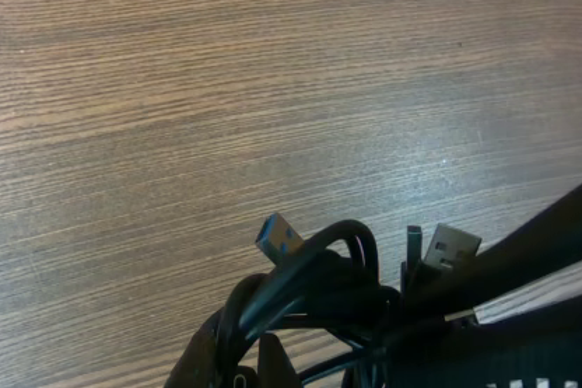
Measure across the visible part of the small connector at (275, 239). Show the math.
Physical size ≈ 1.1 cm
Edges: (263, 252), (290, 225)
Size in pixels = √((290 - 263)² + (252 - 225)²) = 38 px
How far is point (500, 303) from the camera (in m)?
0.306
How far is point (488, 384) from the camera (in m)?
0.097
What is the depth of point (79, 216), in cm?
23.7
